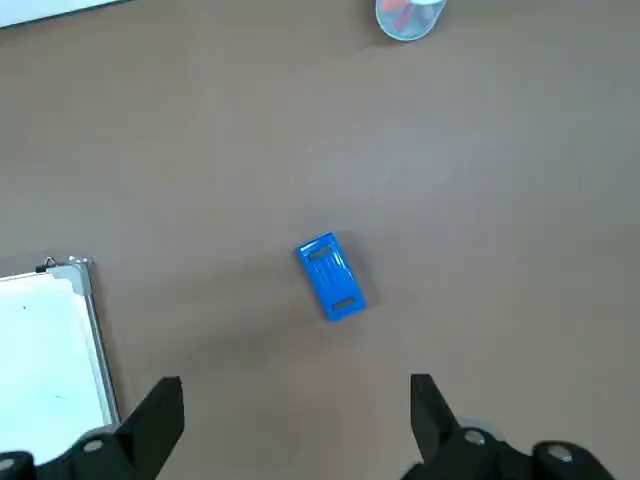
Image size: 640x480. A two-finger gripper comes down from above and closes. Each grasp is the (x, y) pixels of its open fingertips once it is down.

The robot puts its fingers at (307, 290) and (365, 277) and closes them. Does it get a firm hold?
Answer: Yes

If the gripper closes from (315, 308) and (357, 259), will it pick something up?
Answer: Yes

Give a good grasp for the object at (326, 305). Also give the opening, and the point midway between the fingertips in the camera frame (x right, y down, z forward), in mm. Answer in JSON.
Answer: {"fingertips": [[307, 286], [357, 264]], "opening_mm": 72, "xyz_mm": [15, 44, 516]}

